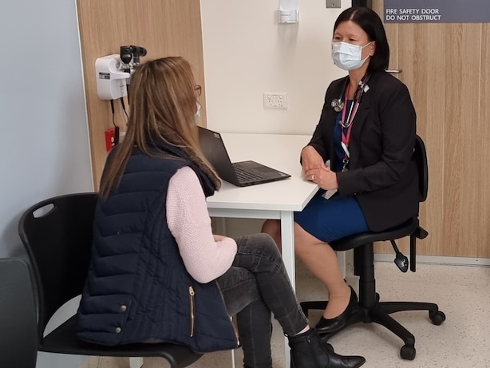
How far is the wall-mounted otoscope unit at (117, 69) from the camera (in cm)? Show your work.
Edge pixels: (128, 45), (101, 100)
True size ~ 21.5 cm
Size in the image = sqrt((128 - 101)**2 + (100 - 45)**2) = 61 px
Focal length ~ 770 px
Distance from the camera = focal length * true size / size in the image = 770 * 21.5 / 61 = 271.4 cm
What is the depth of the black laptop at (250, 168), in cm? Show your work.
Edge pixels: (197, 126), (286, 178)
True size ~ 35.9 cm
Size in the image = sqrt((286 - 197)**2 + (178 - 126)**2) = 103 px
Distance from the camera = focal length * true size / size in the image = 770 * 35.9 / 103 = 268.4 cm
